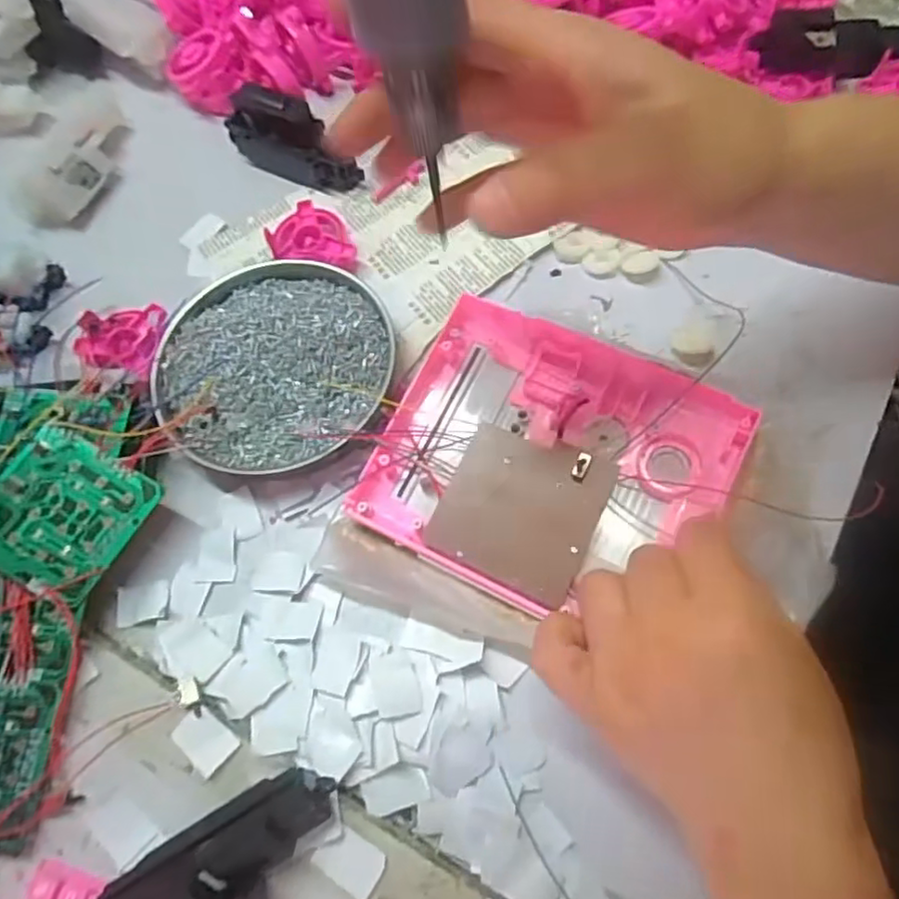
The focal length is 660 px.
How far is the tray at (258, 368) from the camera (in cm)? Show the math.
Endpoints: (151, 368), (395, 368)
Real span ≈ 14.1 cm
Span in the image = 395 - 151 = 244 px
Distance from the camera = focal length × real span / span in the image = 660 × 14.1 / 244 = 38.1 cm
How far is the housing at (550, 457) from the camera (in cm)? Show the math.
Endpoints: (431, 344), (724, 505)
Real span ≈ 16.4 cm
Span in the image = √((724 - 431)² + (505 - 344)²) = 334 px
Distance from the camera = focal length × real span / span in the image = 660 × 16.4 / 334 = 32.4 cm
